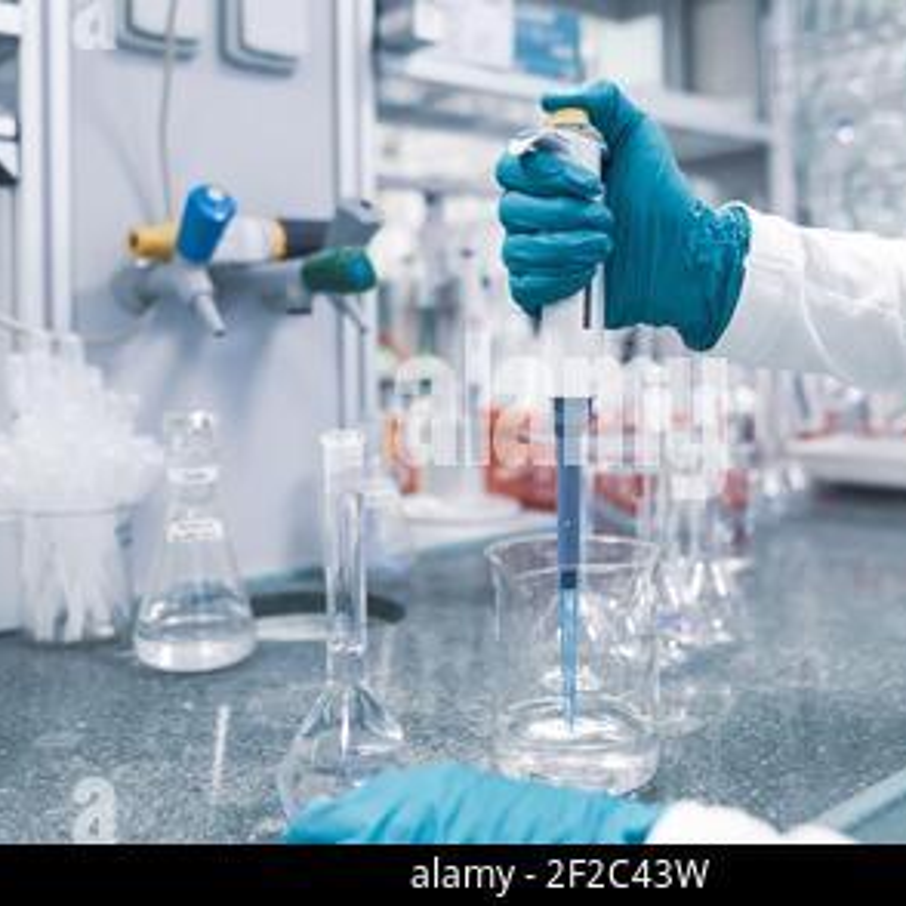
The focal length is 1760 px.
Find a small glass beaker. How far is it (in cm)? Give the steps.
Location: (602, 667)
Endpoints: (553, 537), (580, 787)
Span in the image = √((580 - 553)² + (787 - 537)²) = 251 px
True span ≈ 12.1 cm
Distance = focal length × true span / span in the image = 1760 × 12.1 / 251 = 84.8 cm
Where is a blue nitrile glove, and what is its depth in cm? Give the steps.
Location: (469, 815)
Endpoints: (300, 815), (661, 815)
Span in the image = 661 - 300 = 361 px
True span ≈ 14.5 cm
Distance = focal length × true span / span in the image = 1760 × 14.5 / 361 = 70.7 cm
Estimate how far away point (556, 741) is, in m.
0.819
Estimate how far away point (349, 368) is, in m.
1.287
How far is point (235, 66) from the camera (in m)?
1.188
